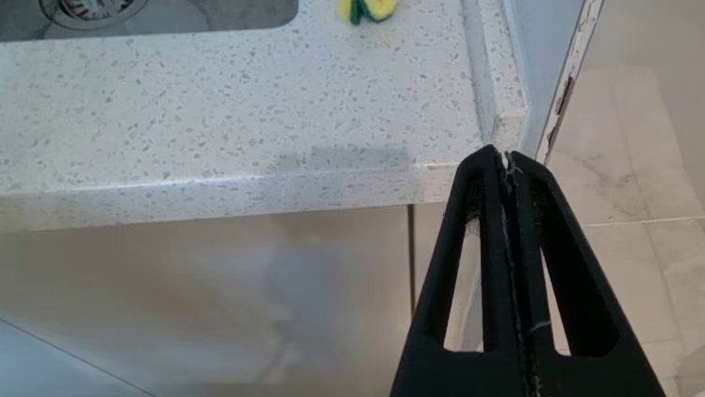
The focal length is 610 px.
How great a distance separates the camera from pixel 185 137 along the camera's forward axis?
312 millimetres

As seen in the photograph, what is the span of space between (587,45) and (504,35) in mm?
81

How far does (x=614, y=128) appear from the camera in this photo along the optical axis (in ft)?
0.876

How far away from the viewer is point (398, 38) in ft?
1.111

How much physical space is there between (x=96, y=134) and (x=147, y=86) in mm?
35

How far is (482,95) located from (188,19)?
0.460 meters

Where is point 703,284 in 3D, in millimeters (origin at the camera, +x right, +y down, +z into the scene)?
(294, 72, 472)

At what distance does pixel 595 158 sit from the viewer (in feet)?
0.952

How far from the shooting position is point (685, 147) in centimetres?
28.2

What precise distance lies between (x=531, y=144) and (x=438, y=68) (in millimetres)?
79

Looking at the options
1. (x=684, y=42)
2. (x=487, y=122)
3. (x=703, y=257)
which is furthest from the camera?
(x=703, y=257)

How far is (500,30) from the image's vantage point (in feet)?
0.971

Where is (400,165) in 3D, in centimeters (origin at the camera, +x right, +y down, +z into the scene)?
(2.4, -1.6, 29.2)

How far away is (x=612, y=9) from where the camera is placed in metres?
0.203

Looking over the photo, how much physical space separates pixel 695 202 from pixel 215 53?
28.7 centimetres

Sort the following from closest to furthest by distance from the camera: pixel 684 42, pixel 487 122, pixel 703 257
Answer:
pixel 684 42
pixel 487 122
pixel 703 257

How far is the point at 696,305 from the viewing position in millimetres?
519

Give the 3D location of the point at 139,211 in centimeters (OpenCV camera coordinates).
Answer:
(-10.0, 0.6, 31.0)

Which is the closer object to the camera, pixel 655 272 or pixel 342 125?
pixel 342 125

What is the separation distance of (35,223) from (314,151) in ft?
0.458

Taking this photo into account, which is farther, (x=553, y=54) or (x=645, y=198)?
(x=645, y=198)

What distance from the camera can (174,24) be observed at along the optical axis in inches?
26.28

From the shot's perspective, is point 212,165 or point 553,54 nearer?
point 553,54
